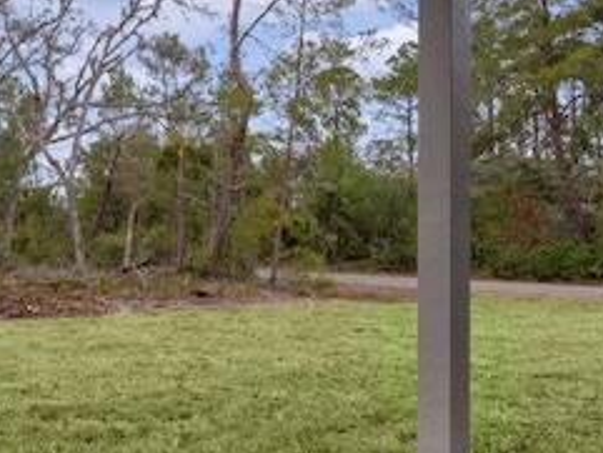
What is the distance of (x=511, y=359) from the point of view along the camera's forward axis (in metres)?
5.62

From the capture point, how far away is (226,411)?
3.72m

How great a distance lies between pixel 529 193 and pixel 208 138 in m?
6.03

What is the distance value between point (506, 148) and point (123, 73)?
7409 mm

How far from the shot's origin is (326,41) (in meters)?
10.7

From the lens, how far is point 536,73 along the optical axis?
556 inches

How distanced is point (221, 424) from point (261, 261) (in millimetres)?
7703

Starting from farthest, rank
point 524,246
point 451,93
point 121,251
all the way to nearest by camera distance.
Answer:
point 524,246 > point 121,251 > point 451,93

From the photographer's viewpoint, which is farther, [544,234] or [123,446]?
[544,234]

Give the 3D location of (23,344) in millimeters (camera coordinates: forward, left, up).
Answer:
(5360, 2214, -942)

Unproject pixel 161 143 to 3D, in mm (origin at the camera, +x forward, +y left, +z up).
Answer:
(11590, 2339, 1354)

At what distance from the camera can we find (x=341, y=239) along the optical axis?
15.4 m

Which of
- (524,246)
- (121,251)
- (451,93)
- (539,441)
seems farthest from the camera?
(524,246)

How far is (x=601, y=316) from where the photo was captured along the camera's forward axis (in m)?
8.16

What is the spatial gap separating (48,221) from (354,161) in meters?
6.18

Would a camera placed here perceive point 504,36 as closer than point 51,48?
No

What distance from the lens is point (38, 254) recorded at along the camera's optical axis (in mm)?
10470

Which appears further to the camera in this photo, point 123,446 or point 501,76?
point 501,76

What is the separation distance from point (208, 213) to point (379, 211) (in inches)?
196

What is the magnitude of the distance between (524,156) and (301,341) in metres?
9.53

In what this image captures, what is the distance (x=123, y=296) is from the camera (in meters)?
8.56

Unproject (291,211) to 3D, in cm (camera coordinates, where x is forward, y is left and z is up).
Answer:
(1160, 24, 23)

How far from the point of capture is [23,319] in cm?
680
